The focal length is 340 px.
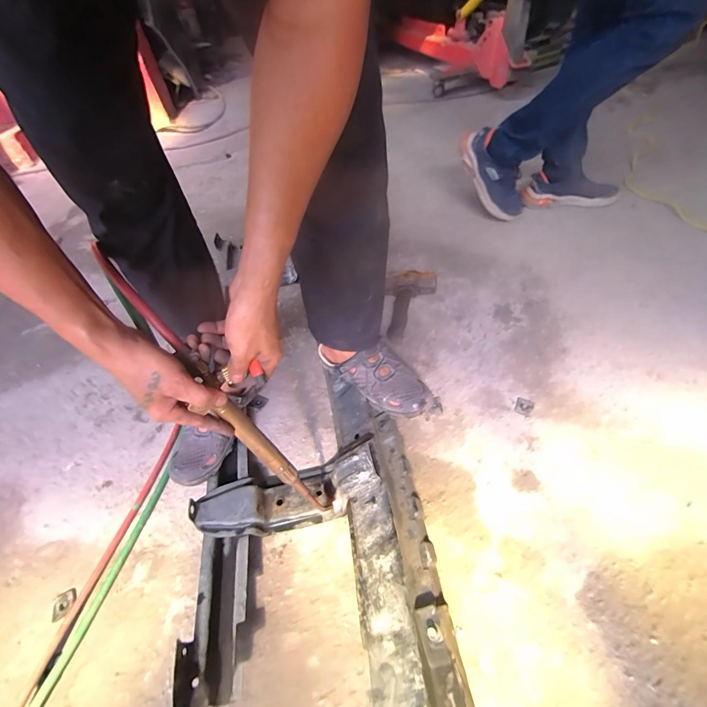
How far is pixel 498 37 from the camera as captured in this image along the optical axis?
5.502 ft

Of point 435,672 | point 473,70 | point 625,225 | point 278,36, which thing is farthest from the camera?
point 473,70

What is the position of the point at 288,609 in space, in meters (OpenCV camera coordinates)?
(-0.099, 0.393, 0.520)

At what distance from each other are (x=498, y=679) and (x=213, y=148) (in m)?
2.169

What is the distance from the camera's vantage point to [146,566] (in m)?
0.567

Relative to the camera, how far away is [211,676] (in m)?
0.435

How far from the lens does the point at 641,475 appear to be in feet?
1.962

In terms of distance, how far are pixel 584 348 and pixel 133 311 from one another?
33.87 inches

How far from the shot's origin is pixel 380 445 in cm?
56.8

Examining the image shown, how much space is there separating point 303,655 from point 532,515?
415mm

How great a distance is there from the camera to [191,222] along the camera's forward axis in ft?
1.823

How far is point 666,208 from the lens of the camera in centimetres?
108.7

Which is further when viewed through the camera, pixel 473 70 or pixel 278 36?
pixel 473 70

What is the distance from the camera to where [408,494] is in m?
0.516

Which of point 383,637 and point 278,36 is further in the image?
point 383,637

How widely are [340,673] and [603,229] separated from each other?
1.289m

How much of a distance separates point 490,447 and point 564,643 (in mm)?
287

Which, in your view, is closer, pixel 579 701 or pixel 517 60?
pixel 579 701

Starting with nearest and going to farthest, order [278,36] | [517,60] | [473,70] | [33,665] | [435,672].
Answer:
[278,36], [435,672], [33,665], [517,60], [473,70]

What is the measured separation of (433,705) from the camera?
358mm

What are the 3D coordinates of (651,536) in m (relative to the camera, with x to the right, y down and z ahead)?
(0.470, 0.289, 0.535)

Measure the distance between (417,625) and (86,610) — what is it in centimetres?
50.8

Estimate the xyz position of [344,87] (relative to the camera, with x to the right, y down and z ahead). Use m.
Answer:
(-0.007, -0.216, 0.276)
